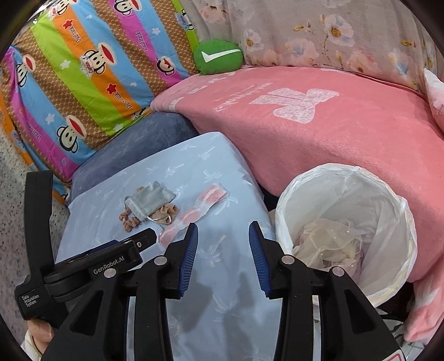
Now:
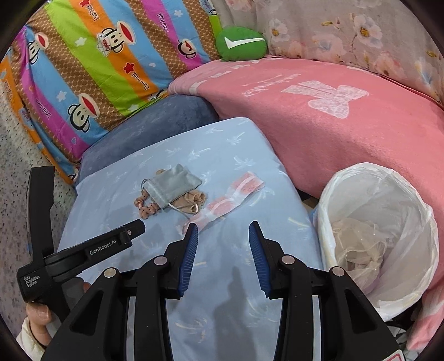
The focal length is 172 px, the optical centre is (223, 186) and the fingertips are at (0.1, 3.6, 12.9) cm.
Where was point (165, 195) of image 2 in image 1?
[144, 210]
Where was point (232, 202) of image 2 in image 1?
[199, 212]
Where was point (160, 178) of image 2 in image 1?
[140, 195]
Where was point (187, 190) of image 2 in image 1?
[162, 203]
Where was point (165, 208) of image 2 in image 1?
[145, 221]
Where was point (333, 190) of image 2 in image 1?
[292, 194]
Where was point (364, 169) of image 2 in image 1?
[326, 170]
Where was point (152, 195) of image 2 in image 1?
[133, 210]
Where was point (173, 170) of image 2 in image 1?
[151, 187]
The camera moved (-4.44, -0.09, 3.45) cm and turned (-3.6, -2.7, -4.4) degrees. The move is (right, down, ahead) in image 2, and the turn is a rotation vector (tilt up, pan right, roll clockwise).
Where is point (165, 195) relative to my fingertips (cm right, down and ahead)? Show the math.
In image 1: (144, 210)
Lens distortion: too large to triangulate
Depth by eye ≈ 29.6 cm
Right of the camera ≈ -10.3 cm
Down from the camera ≈ 1.6 cm
From the fingertips = (right, down, depth) − fingertips = (-10.3, 1.6, 29.6) − (0.1, 3.6, 12.9) = (-10.4, -2.0, 16.7) cm
Is that point where the fingertips would close? no
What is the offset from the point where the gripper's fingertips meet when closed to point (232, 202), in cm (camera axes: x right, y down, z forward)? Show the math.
In image 1: (199, 212)
Lens distortion: small
Without the rotation = (199, 212) rotated by (3.6, 2.7, 4.4) degrees = (206, 199)
Parallax in x = 206 − 232 = -26 px
Pixels from centre = 206 − 223 = -17 px
Depth = (focal length × move right − pixels from centre × move ahead) ÷ parallax = (172 × (-4.44) − (-17) × 3.45) ÷ (-26) = (-763.68 − (-58.65)) ÷ (-26) = -705.03 ÷ (-26) = 27.1 cm
Right of the camera = (x − centre x) × depth ÷ focal length = (232 − 223) × 27.1 ÷ 172 = 1.4 cm
Down from the camera = (y − centre y) × depth ÷ focal length = (202 − 186) × 27.1 ÷ 172 = 2.5 cm
From the fingertips = (right, down, depth) − fingertips = (1.4, 2.5, 27.1) − (0.1, 3.6, 12.9) = (1.3, -1.1, 14.2) cm
Is that point where the fingertips would close? no
